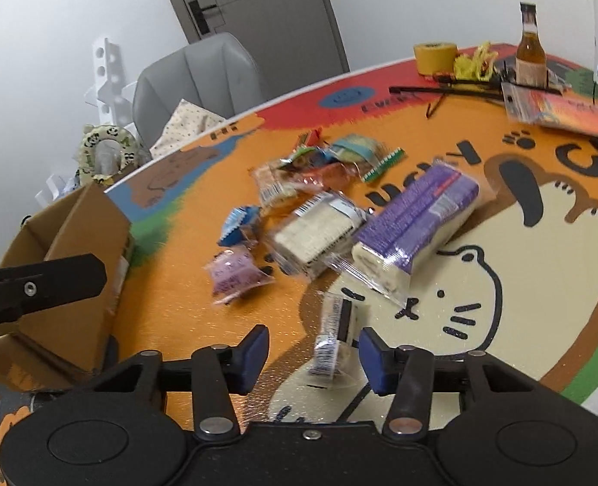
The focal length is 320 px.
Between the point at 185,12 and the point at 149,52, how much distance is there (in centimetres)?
30.9

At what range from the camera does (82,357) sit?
20.7 centimetres

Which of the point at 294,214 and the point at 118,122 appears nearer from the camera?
the point at 294,214

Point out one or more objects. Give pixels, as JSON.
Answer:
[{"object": "small clear packet", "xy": [334, 335]}]

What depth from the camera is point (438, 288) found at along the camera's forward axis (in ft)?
0.651

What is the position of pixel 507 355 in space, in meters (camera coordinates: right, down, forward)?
(0.121, 0.064, 0.150)

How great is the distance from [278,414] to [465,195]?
0.194 meters

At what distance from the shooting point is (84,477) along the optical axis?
3.4 cm

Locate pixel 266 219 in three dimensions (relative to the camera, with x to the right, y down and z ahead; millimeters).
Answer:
(-30, -22, 297)

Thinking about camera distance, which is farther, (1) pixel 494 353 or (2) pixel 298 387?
(2) pixel 298 387

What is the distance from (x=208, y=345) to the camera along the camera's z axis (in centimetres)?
22.5

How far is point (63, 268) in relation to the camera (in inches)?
4.27

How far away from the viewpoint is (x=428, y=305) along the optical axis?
0.633 ft

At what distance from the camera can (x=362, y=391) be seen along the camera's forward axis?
0.551 ft

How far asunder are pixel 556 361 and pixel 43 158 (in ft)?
7.916

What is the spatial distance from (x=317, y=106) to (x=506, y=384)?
1.617ft

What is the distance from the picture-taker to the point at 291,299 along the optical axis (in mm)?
232

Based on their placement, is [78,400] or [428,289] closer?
[78,400]
